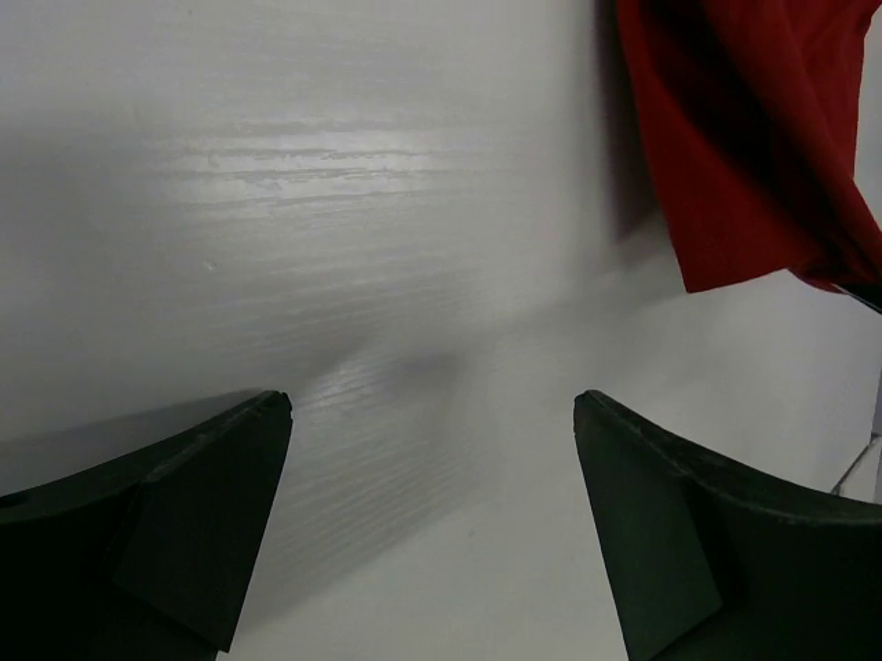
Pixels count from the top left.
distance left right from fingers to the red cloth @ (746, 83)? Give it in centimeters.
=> About 12.1 cm right, I think.
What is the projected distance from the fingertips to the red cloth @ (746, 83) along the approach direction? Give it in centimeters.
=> About 12.1 cm along the axis.
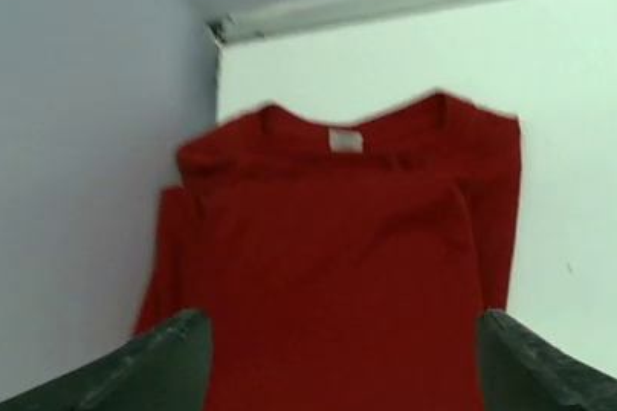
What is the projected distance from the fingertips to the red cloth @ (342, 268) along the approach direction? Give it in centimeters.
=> About 18.8 cm along the axis.
